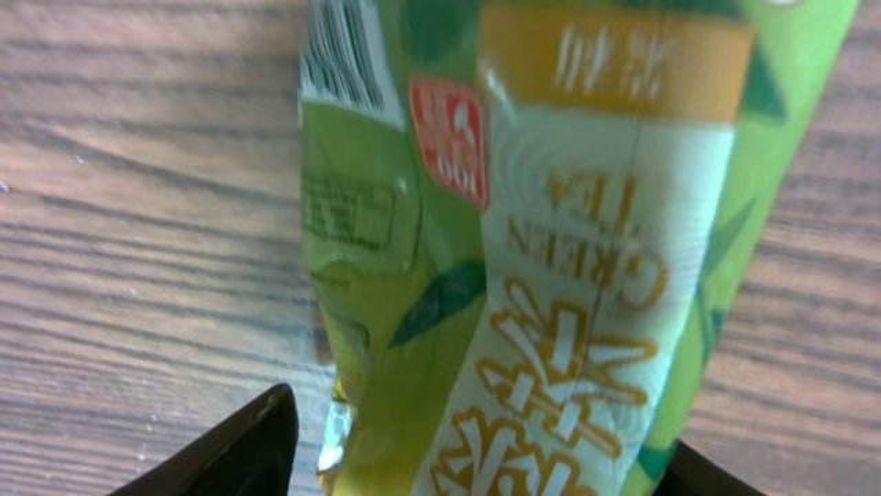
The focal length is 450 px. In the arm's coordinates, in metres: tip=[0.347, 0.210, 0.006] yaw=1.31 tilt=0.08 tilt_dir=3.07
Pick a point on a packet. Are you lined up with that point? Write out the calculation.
Packet: at (552, 138)
Going straight down, the gripper lands at: (436, 374)
Gap right in the image ≈ 0.015 m
Gap up in the image ≈ 0.059 m
Image right, in the arm's axes = (cos(yaw), sin(yaw)) = (cos(1.31), sin(1.31)) = (0.258, 0.966)
Image up, in the arm's axes = (-sin(yaw), cos(yaw)) = (-0.966, 0.258)
Move = gap right × image right + gap up × image up = 0.015 × (0.258, 0.966) + 0.059 × (-0.966, 0.258) = (-0.053, 0.030) m
Target = tip + move = (0.347, 0.210) + (-0.053, 0.030) = (0.294, 0.240) m
Distance to move = √((-0.053)² + 0.030²) = 0.061 m
Lined up (within 0.02 m)? 0.061 ≥ 0.02, so no
